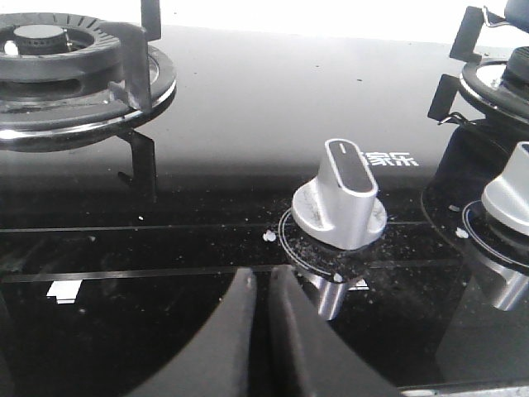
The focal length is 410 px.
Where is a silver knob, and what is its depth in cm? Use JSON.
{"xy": [336, 207], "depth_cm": 16.2}
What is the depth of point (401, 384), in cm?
13.5
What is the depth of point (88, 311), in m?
0.147
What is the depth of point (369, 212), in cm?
15.9
